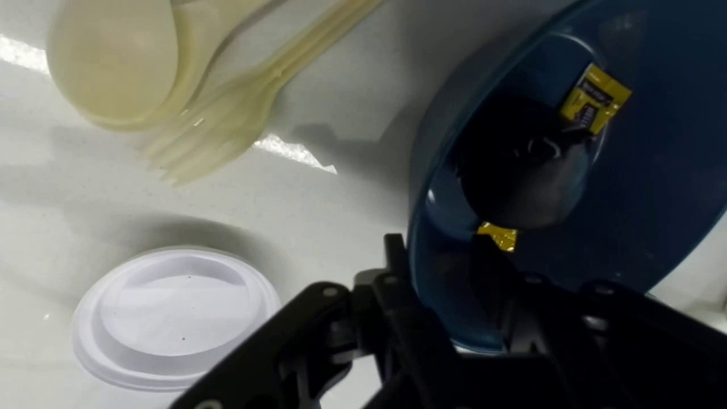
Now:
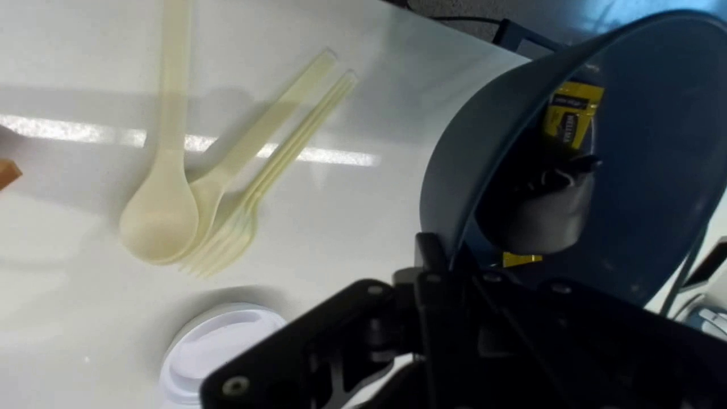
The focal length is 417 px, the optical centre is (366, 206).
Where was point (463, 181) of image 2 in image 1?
moved
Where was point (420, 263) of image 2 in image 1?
on the gripper
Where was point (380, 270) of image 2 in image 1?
hidden
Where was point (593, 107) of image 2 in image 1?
moved
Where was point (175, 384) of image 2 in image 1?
[100, 346]
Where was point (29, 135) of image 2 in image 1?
out of view
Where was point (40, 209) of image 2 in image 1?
out of view
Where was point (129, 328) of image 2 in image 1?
[49, 236]
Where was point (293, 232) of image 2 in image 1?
[312, 162]
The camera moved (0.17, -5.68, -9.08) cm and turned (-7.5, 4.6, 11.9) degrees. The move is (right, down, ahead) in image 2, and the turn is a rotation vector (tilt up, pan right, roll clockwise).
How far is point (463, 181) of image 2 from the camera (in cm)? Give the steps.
In image 1: it moved, so can't triangulate
Depth by eye ~ 14.1 cm
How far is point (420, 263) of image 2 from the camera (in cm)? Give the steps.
In image 1: it moves with the camera, so can't triangulate
Depth by eye ~ 14.9 cm
